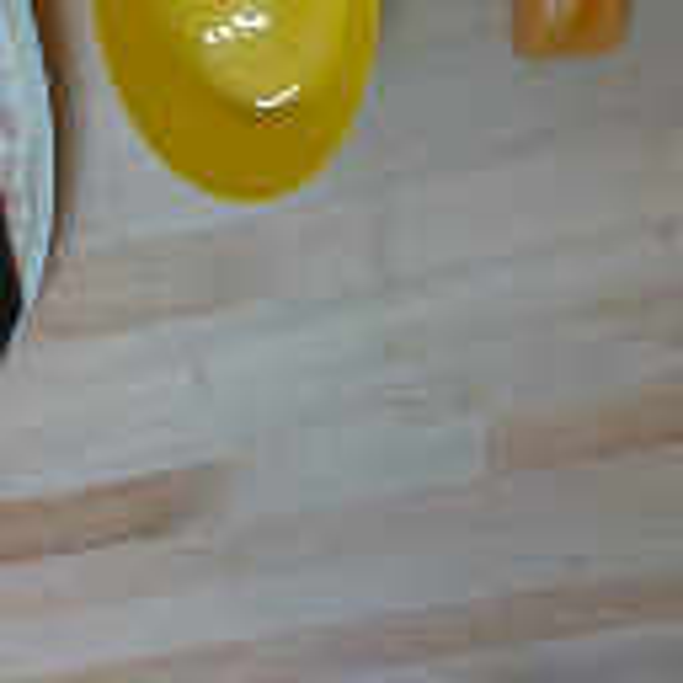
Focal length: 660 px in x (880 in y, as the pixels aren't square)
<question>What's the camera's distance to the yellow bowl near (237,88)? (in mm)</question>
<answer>318mm</answer>
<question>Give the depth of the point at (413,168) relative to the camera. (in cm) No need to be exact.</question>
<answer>33cm</answer>
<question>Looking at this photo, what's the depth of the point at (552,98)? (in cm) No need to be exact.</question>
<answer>32cm</answer>
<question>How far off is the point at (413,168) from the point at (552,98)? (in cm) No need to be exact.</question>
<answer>7cm</answer>
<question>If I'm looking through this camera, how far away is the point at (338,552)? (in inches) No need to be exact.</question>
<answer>17in</answer>
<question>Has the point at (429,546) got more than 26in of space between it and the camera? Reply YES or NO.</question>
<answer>NO</answer>
